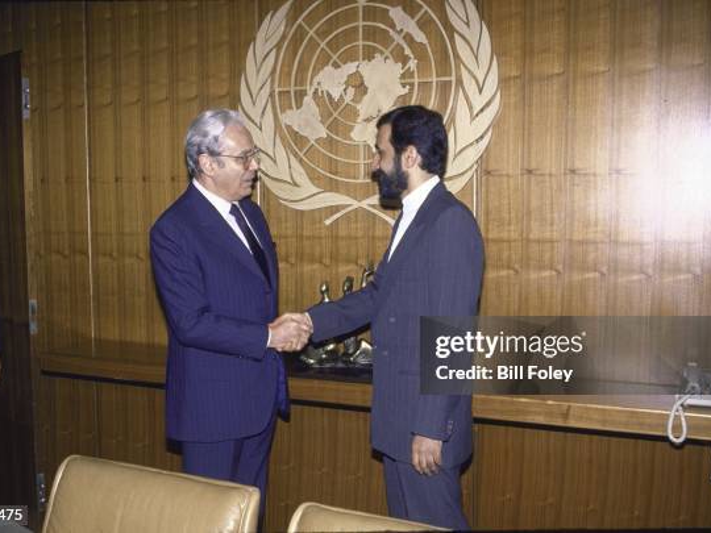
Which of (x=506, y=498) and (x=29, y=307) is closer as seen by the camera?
(x=506, y=498)

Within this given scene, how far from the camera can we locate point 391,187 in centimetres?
247

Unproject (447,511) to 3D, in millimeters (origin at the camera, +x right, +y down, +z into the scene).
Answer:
(285, 763, 2300)

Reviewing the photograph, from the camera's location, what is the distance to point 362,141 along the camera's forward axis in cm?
334

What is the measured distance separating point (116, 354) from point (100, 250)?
2.11ft

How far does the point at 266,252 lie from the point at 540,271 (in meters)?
1.18

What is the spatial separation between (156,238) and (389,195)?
795mm

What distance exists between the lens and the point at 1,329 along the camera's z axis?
13.2ft

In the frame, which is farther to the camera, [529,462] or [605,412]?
[529,462]

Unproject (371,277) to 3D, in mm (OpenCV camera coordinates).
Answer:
(72, 46, 3241)

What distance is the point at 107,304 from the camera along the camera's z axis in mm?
3892

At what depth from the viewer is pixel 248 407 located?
252 cm

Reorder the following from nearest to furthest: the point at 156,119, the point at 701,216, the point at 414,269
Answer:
the point at 414,269, the point at 701,216, the point at 156,119

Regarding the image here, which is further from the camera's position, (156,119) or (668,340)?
(156,119)

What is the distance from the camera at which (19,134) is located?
12.8 ft

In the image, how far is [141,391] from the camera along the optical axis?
3.78 meters

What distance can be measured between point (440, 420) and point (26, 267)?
2.69m

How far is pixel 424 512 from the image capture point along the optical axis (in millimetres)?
2323

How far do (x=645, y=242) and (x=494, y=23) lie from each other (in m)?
1.10

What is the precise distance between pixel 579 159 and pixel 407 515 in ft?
5.20

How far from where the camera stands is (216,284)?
2.48 meters

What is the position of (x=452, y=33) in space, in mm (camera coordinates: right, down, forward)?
(415, -1000, 3167)

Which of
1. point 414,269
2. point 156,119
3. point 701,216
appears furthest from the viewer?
point 156,119
